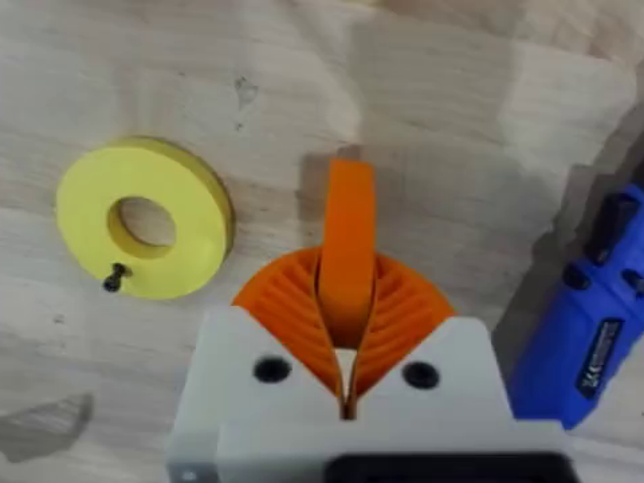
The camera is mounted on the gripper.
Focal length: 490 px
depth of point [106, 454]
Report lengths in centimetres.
Looks like 37.2 cm.
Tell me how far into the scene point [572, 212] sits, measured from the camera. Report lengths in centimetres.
Roughly 25.8 cm.
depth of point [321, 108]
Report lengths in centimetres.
About 24.0 cm.
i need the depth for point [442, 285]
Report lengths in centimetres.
Close to 28.5 cm.
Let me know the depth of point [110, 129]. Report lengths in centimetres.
Close to 25.1 cm.
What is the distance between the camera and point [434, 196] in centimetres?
Its depth is about 25.9 cm.
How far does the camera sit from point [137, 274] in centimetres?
I'd estimate 27.5 cm.
